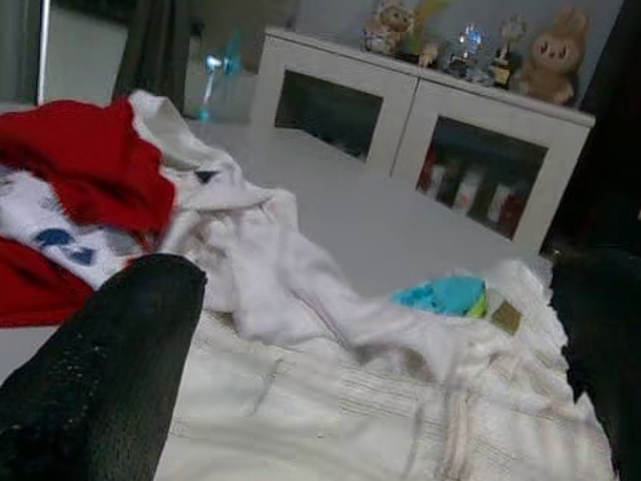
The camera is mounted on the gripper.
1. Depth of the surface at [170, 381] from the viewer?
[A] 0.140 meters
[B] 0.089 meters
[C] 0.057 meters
B
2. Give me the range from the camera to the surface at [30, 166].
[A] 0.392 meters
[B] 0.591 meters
A
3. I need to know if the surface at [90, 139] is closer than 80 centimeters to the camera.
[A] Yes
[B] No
A
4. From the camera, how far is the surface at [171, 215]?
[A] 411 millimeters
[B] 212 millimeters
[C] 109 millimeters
A
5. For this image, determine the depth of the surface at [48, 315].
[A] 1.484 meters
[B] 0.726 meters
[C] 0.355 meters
C
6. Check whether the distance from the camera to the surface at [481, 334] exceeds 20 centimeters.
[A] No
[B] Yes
B
